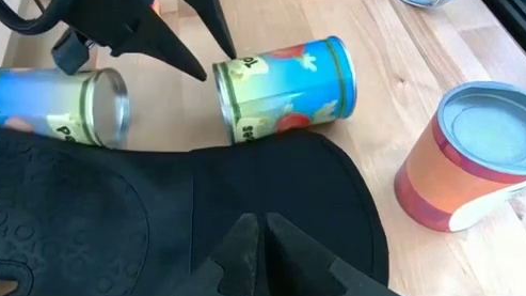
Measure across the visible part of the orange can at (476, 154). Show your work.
Physical size ≈ 6.8 cm
Edge pixels: (440, 102), (506, 198)
Apparent size = √((506 − 440)² + (198 − 102)²) = 116 px
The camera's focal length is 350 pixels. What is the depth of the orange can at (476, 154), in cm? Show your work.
Depth = focal length × physical size / apparent size = 350 × 6.8 / 116 = 20.5 cm
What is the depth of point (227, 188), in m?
0.27
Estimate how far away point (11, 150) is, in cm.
26.2
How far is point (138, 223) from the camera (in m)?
0.26
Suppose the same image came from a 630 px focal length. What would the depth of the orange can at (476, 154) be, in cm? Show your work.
Depth = focal length × physical size / apparent size = 630 × 6.8 / 116 = 36.9 cm
